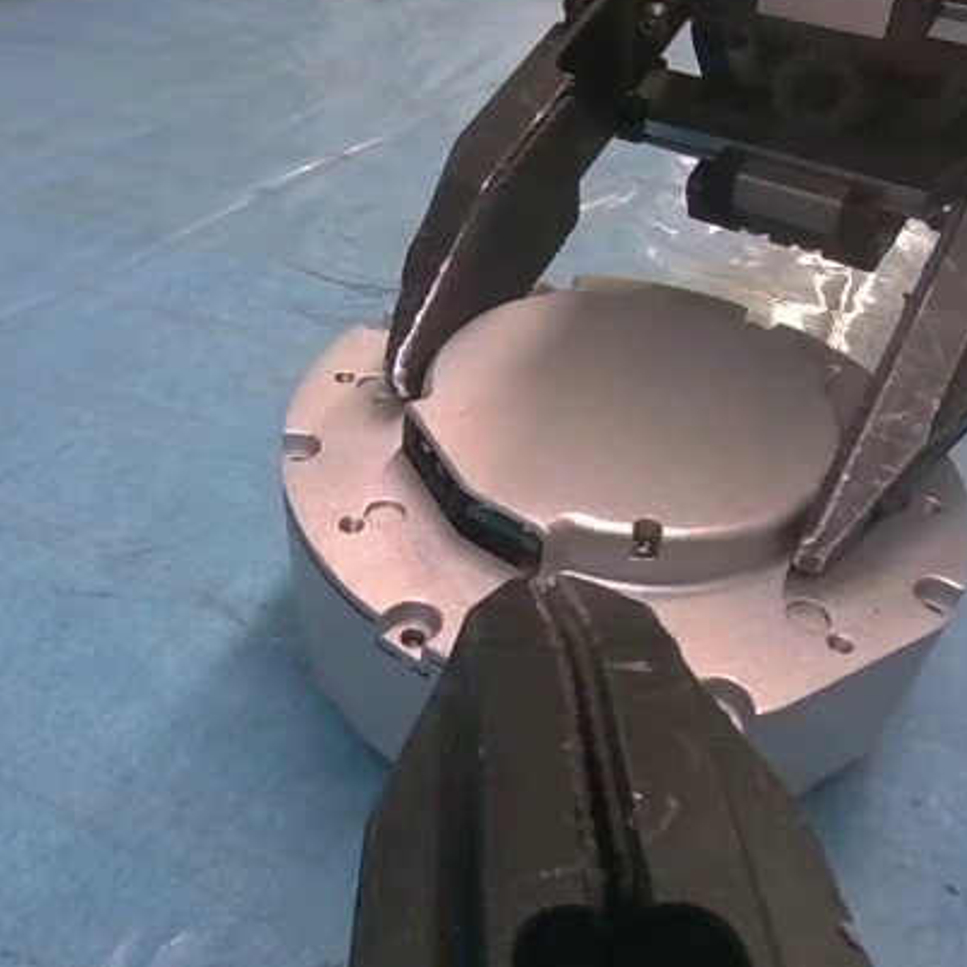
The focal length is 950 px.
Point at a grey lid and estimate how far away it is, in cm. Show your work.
Position in the image: (633, 405)
Endpoints: (440, 351), (810, 507)
Span in pixels = √((810 - 440)² + (507 - 351)²) = 402 px
True span ≈ 5.4 cm
Distance = focal length × true span / span in pixels = 950 × 5.4 / 402 = 12.8 cm
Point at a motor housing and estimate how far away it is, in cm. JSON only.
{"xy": [369, 643], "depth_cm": 11.1}
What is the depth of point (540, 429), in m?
0.122
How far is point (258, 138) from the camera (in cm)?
33.2
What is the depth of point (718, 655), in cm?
10.3
